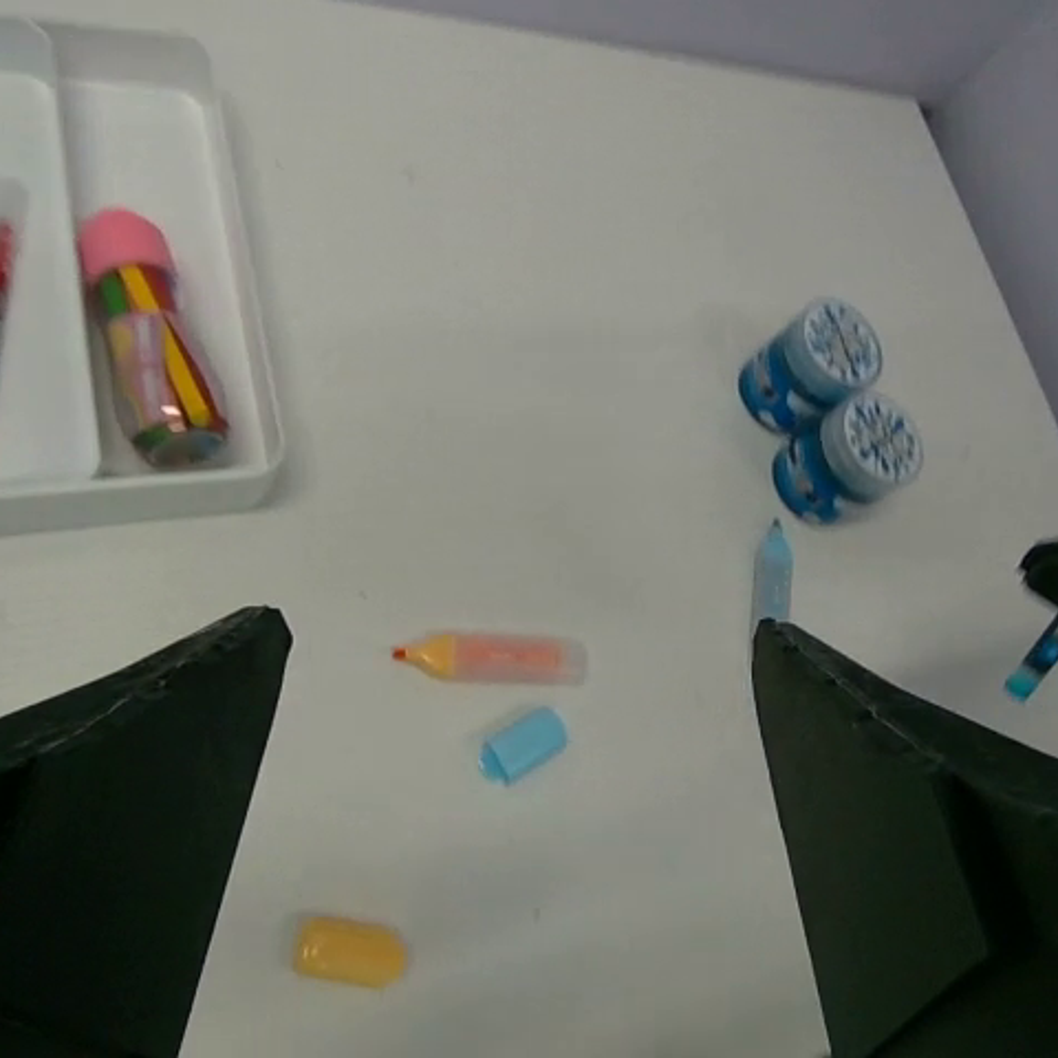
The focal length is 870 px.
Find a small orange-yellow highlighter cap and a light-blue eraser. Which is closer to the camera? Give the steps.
Small orange-yellow highlighter cap: pixel (340, 948), depth ≈ 36.6 cm
Light-blue eraser: pixel (536, 737), depth ≈ 43.1 cm
Comparison: 36.6 < 43.1
Closer: small orange-yellow highlighter cap
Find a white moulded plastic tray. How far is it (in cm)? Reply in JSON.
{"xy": [100, 115], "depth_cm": 47.1}
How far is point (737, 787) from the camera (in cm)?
48.4
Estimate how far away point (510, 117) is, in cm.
59.8
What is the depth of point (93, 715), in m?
0.095
